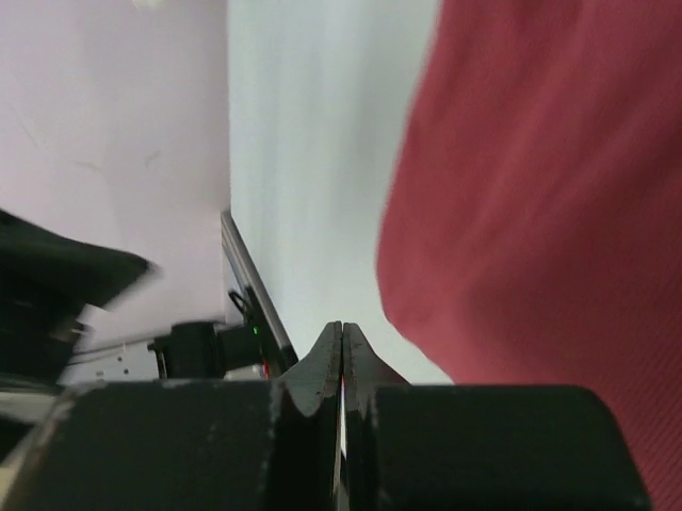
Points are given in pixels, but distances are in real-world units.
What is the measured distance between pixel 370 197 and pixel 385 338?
0.382 ft

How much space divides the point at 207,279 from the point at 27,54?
1.662 ft

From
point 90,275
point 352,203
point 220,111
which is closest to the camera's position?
point 90,275

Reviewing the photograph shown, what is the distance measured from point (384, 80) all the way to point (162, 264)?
701 mm

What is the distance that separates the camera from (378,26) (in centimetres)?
28.4

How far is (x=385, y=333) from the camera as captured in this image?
34.0 cm

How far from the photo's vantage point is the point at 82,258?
0.23 meters

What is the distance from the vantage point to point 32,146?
620 millimetres

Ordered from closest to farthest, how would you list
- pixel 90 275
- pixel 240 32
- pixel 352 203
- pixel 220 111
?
pixel 90 275 → pixel 352 203 → pixel 240 32 → pixel 220 111

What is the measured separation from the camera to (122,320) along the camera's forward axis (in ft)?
2.90

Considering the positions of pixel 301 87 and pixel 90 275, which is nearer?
pixel 90 275

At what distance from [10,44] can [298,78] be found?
1.444 feet

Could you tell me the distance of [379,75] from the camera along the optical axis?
0.962ft

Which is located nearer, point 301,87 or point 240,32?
point 301,87

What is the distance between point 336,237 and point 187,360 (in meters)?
0.29

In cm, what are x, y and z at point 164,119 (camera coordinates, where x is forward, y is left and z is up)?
(68.4, 30.7, 23.7)

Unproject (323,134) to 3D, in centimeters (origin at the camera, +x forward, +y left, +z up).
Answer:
(39.0, 2.2, 11.9)

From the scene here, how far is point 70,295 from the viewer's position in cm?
23.2

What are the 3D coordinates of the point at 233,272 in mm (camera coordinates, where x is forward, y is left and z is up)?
(784, 215, -23)

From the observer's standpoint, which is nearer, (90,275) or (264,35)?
(90,275)

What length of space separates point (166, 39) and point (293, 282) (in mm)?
431

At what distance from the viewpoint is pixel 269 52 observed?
1.547 feet

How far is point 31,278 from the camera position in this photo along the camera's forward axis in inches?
8.56
